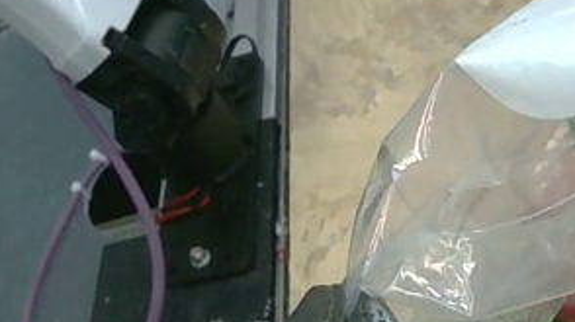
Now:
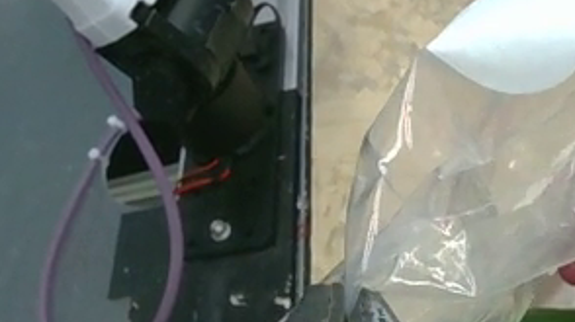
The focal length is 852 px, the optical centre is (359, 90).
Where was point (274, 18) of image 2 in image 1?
[251, 49]
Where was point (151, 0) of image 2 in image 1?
[122, 27]
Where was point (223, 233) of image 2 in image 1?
[203, 259]
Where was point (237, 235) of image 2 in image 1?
[217, 261]
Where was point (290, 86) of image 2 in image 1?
[268, 115]
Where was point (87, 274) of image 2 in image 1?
[68, 305]
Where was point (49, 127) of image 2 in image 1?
[33, 164]
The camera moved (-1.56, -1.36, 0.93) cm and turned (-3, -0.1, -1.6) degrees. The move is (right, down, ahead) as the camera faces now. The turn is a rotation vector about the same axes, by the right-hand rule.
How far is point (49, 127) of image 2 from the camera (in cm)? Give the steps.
Same point in image 1: (33, 164)
Lens distortion: small
Without the rotation = (33, 164) rotated by (3, 0.1, 1.6) degrees = (34, 110)
Shift in y = 110 - 127 = -17 px
Pixels from centre = 110 - 90 = 20 px
Depth = (focal length × move down - pixels from centre × move ahead) / shift = (852 × (-1.36) - 20 × 0.93) / (-17) = (-1158.72 - 18.6) / (-17) = -1177.32 / (-17) = 69.3 cm
